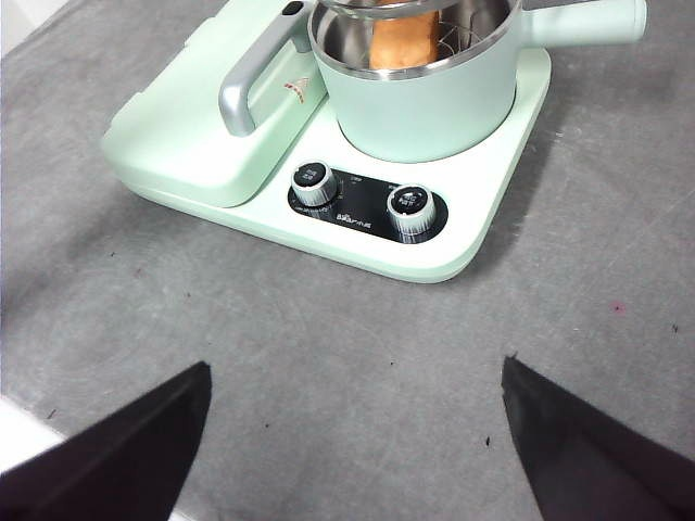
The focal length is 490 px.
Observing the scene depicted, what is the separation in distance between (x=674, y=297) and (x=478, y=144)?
177 millimetres

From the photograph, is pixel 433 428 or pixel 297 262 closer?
pixel 433 428

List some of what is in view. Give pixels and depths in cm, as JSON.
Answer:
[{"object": "steamer", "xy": [425, 102], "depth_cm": 33.9}, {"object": "potato", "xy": [404, 38], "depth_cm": 34.9}]

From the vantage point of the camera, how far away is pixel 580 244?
14.95 inches

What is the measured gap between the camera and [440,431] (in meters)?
0.33

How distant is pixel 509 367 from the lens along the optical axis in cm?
12.0

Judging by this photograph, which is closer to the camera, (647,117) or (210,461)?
(210,461)

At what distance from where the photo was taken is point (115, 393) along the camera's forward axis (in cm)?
40.0

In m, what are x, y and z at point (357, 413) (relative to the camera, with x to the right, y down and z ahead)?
(0.001, 0.109, 0.347)

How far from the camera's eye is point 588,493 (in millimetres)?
85

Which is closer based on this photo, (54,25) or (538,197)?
(538,197)

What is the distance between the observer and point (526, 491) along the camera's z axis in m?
0.30

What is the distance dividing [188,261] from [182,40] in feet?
1.26

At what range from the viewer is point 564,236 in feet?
1.27

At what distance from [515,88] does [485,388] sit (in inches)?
9.21

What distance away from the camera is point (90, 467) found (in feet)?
0.25

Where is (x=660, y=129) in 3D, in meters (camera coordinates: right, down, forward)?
(0.260, -0.111, 0.420)

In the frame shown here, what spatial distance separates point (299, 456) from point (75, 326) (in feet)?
0.83
